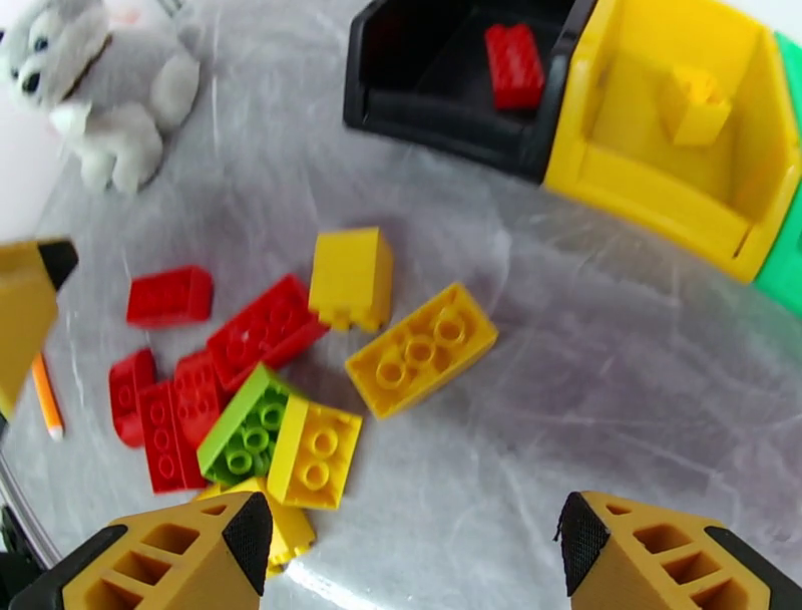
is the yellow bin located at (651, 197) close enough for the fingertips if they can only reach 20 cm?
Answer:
yes
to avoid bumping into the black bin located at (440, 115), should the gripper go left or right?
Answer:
left
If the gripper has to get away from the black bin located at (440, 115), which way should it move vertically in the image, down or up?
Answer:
down
